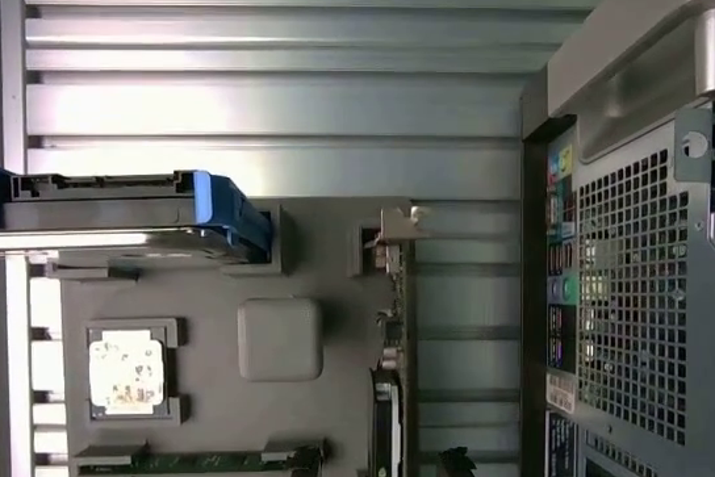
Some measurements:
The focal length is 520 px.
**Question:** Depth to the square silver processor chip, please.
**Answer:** 30.6 centimeters

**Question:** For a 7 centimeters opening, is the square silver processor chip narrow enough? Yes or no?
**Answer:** Yes

